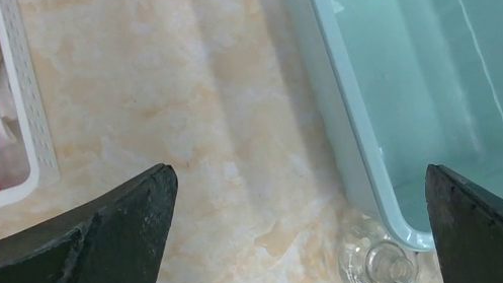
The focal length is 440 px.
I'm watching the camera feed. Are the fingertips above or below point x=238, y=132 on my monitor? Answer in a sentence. In the photo, the fingertips are below point x=238, y=132.
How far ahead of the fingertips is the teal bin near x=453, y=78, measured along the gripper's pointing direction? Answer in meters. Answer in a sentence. In the gripper's forward direction, the gap from the tips to the teal bin measures 0.265m.
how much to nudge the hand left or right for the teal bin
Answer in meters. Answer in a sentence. Seen from the wrist camera, the teal bin is offset from the fingertips by 0.171m to the right.
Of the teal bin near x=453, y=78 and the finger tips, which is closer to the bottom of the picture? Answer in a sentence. The finger tips are nearer the bottom of the picture than the teal bin near x=453, y=78.
